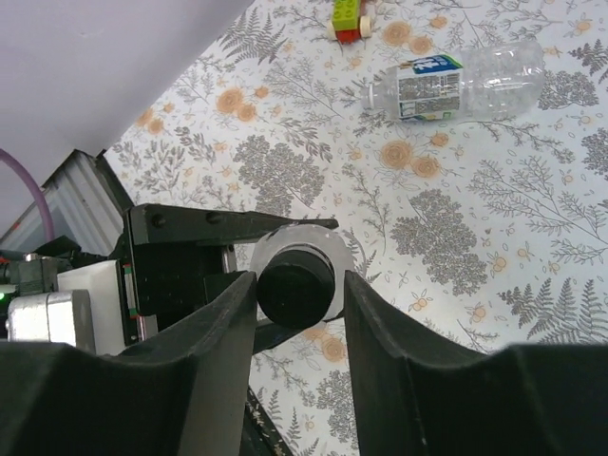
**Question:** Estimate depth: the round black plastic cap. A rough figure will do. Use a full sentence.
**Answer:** The photo places the round black plastic cap at a depth of 15 centimeters.

